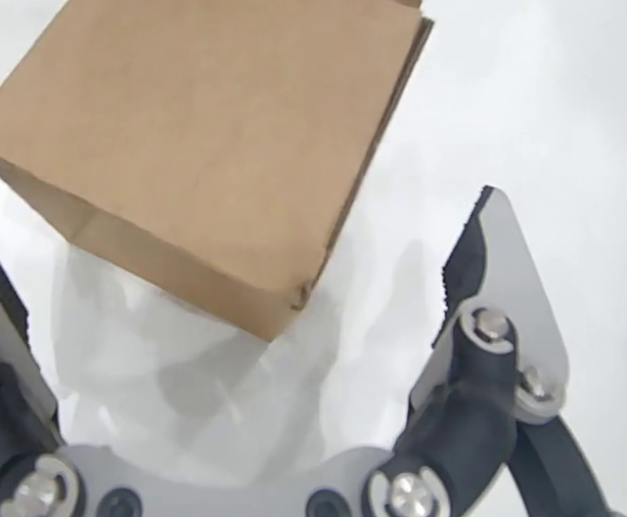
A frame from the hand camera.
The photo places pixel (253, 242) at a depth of 3.7 inches.
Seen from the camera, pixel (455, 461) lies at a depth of 2.9 inches.
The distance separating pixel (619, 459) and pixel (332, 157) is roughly 5.8 inches.
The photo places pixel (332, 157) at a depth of 4.0 inches.
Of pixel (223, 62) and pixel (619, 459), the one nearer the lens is pixel (223, 62).
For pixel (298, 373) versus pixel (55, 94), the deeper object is pixel (298, 373).
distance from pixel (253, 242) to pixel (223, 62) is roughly 1.6 inches
